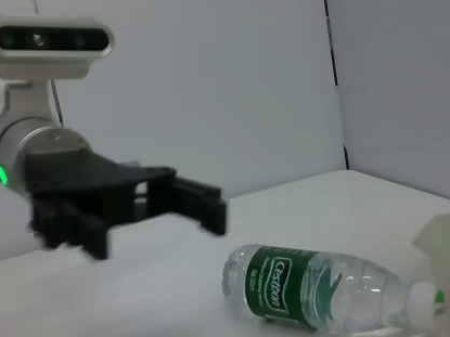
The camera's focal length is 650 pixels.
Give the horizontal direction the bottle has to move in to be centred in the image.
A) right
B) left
B) left
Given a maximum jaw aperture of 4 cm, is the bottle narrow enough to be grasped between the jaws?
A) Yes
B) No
B) No
